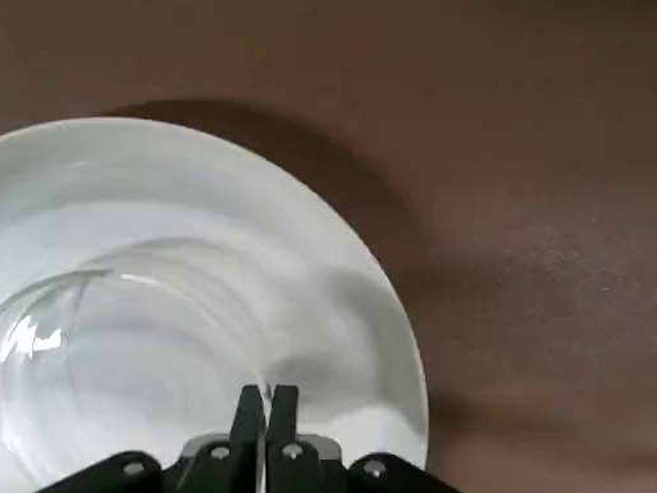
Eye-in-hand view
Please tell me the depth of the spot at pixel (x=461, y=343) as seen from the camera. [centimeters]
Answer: approximately 16.7 cm
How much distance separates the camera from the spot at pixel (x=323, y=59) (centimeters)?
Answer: approximately 15.3 cm
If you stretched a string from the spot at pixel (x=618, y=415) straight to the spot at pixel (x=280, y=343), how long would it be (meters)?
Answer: approximately 0.116 m
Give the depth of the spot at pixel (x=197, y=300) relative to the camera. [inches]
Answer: approximately 6.2 in
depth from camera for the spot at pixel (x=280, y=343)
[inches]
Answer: approximately 6.2 in
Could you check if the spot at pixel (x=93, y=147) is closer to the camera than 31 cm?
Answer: yes
